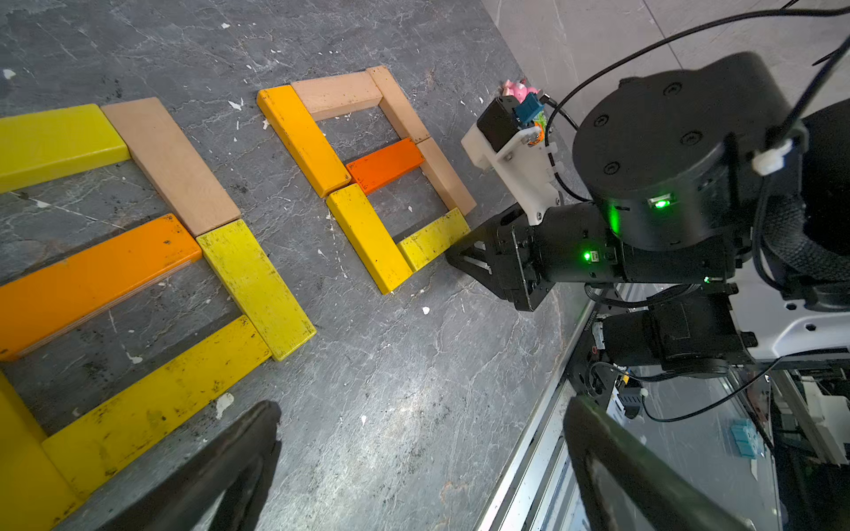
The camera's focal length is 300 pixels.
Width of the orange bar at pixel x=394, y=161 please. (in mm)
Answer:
About 32mm
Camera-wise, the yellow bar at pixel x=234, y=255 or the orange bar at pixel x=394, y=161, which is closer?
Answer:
The yellow bar
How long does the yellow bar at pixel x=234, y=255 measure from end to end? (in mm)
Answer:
About 88mm
